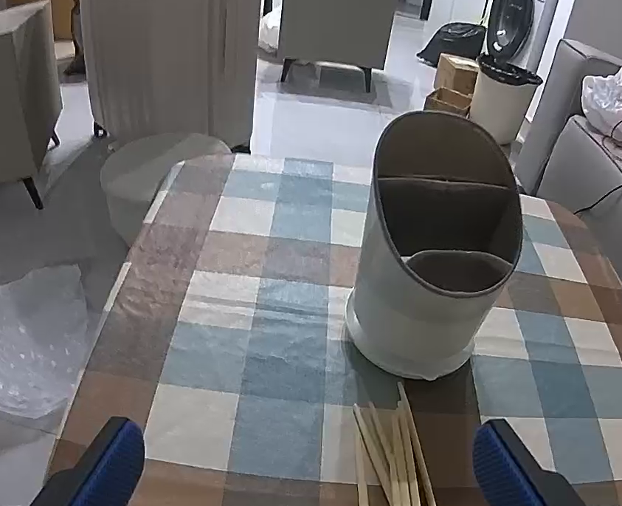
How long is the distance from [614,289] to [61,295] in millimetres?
918

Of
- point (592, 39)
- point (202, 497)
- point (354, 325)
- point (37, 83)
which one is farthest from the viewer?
point (592, 39)

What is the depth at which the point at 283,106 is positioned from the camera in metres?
1.59

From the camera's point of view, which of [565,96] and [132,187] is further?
[565,96]

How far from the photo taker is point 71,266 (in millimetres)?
834

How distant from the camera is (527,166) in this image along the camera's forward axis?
4.095 feet

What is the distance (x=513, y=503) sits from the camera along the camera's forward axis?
7.9 cm

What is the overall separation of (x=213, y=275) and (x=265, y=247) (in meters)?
0.06

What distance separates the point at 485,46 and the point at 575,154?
4.509 feet

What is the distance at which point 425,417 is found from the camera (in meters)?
0.33

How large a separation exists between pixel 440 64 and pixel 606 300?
1700 millimetres

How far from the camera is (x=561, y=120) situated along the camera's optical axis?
3.482 ft

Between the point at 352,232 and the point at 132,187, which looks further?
the point at 132,187

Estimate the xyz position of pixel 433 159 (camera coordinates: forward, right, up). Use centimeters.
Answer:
(31.3, 8.7, 6.7)

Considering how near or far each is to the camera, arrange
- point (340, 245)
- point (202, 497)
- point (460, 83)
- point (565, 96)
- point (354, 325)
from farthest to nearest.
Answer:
point (460, 83) → point (565, 96) → point (340, 245) → point (354, 325) → point (202, 497)

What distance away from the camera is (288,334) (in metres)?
0.37

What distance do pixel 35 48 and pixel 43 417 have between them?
0.86 metres

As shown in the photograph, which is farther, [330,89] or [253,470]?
[330,89]

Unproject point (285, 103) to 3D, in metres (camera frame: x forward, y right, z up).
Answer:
(1.612, -0.093, 0.550)

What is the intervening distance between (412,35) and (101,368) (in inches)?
122.84

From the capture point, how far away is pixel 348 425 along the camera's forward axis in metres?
0.31

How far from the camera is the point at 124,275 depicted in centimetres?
40.2

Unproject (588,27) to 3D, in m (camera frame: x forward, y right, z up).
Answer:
(1.326, 1.030, 0.881)
